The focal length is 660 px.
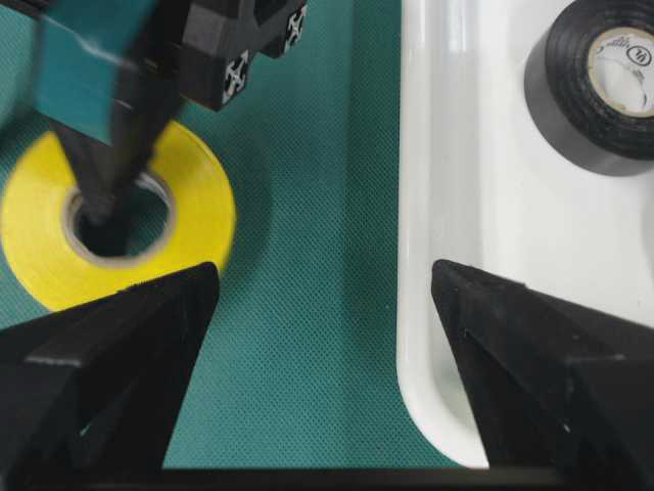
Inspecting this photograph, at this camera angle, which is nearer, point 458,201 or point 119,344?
point 119,344

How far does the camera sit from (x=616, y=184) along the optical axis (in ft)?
0.854

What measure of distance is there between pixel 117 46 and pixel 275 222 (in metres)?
0.115

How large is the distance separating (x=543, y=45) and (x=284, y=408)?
0.164 m

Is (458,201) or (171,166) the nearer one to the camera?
(171,166)

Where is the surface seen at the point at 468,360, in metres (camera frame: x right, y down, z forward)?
(0.029, 0.021, 0.132)

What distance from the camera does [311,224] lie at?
0.244m

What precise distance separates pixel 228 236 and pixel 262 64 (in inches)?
3.05

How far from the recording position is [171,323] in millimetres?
124

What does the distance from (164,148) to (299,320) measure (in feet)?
0.246

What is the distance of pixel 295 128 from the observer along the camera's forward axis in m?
0.251

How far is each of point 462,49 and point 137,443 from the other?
20.6 cm

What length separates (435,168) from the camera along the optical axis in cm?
25.2

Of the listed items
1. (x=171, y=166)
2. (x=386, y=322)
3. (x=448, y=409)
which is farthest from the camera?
(x=386, y=322)

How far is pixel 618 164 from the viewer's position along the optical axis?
247 mm

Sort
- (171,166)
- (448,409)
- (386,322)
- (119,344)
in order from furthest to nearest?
(386,322) → (171,166) → (448,409) → (119,344)

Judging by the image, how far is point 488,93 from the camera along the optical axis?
26.1 centimetres

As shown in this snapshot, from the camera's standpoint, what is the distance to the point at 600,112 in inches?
9.50

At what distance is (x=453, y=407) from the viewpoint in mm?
194

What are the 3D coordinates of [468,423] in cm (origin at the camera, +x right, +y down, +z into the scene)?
(4.3, 5.0, 19.5)

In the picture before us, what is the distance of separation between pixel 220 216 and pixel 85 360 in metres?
0.129

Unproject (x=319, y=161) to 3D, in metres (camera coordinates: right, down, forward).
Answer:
(-0.001, -0.035, 0.249)
